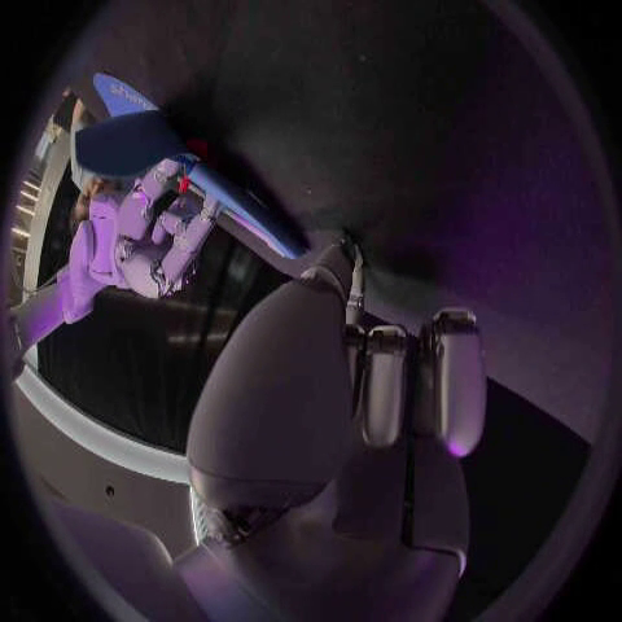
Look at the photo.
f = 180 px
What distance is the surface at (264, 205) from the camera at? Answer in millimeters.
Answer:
142
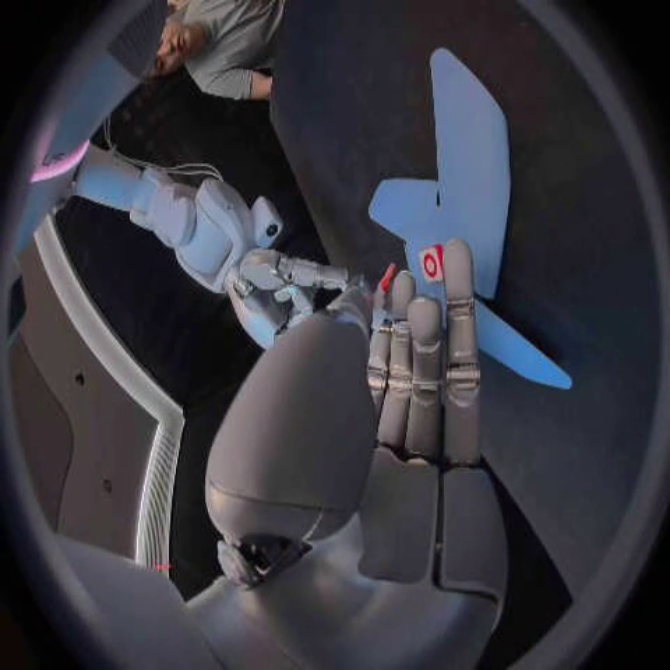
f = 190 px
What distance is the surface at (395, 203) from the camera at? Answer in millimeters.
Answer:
183
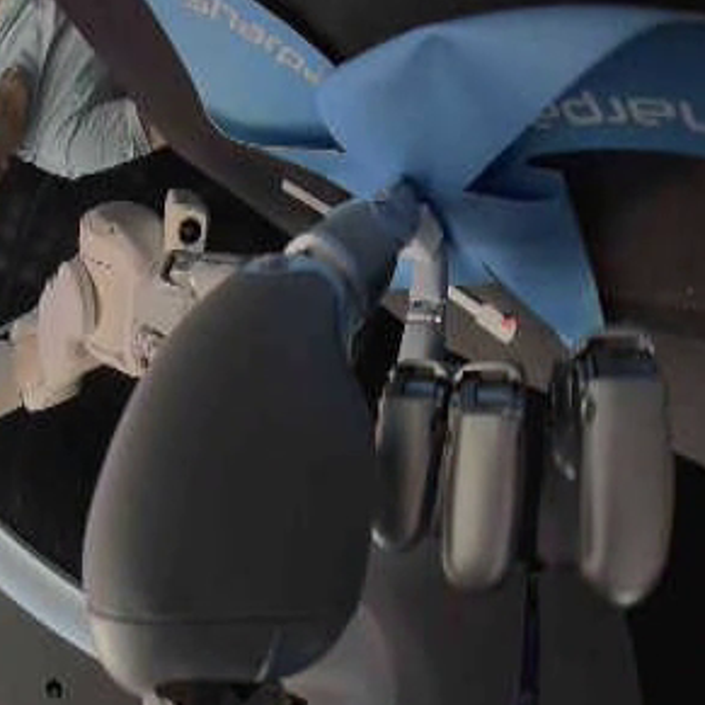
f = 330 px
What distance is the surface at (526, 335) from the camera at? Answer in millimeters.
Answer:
243
